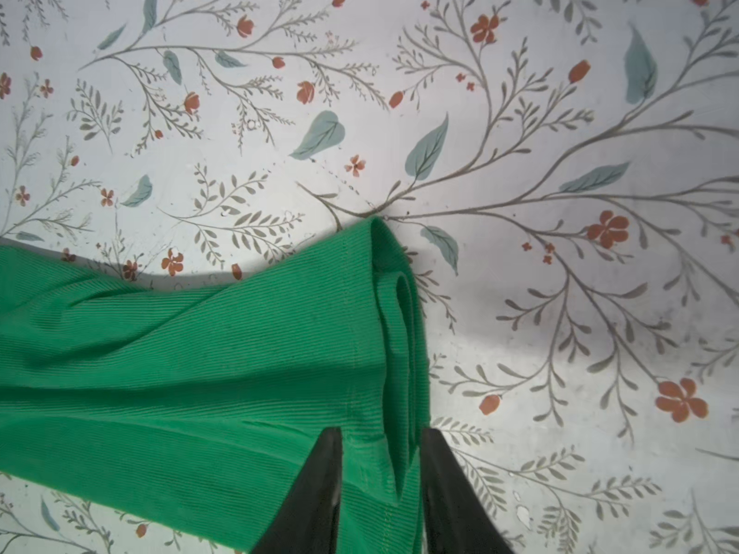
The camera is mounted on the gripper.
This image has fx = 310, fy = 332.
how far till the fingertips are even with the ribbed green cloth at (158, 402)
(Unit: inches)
2.7 inches
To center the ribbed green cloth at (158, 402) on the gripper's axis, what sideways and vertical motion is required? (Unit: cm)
Left: 12.9 centimetres, down: 5.9 centimetres
